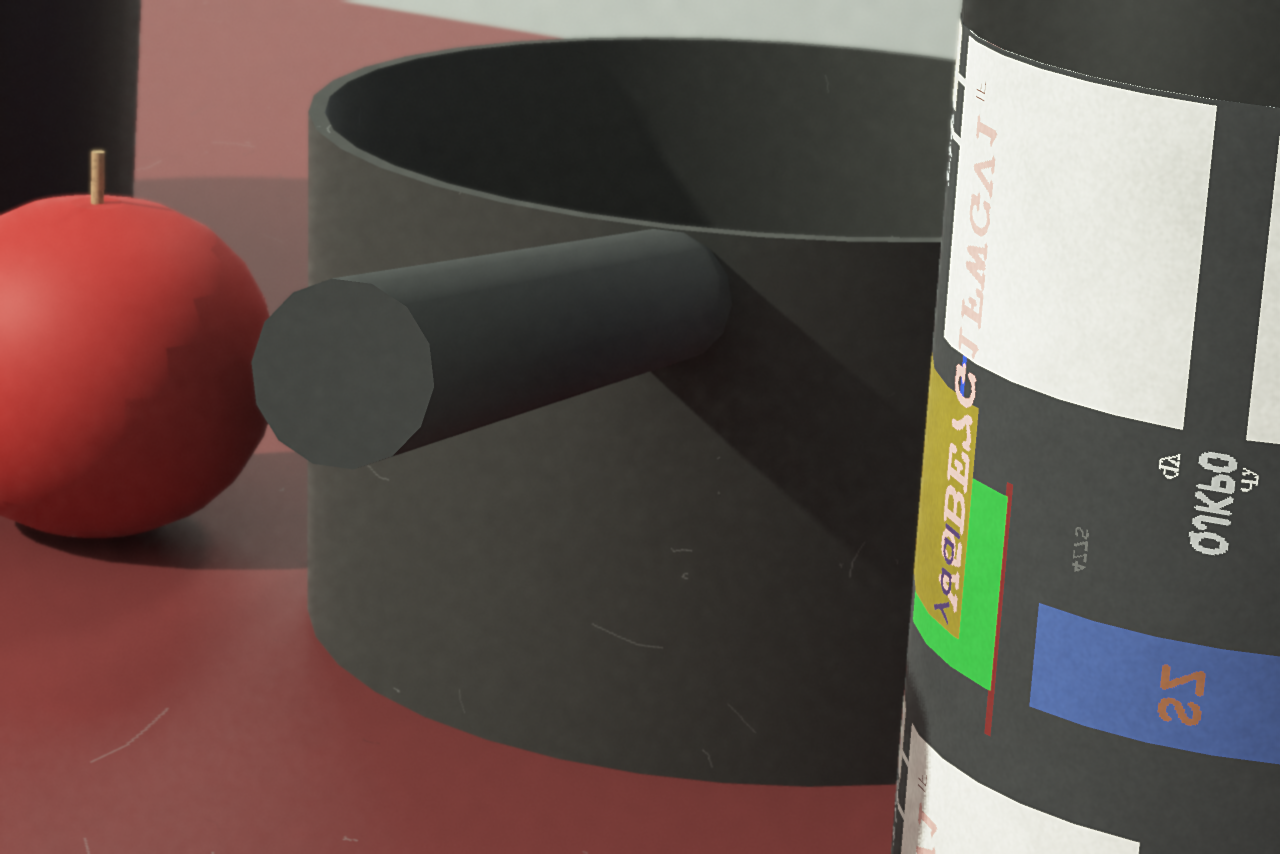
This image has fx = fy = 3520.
What's the depth of the spot at column 770, row 311 in this frame?
=> About 564 millimetres from the camera.
What's the depth of the spot at column 144, row 13 in this frame?
=> About 1220 millimetres from the camera.
What's the depth of the spot at column 984, row 313 in this frame?
=> About 408 millimetres from the camera.
What's the depth of the pot seen at column 657, row 498 in this frame?
=> About 576 millimetres from the camera.
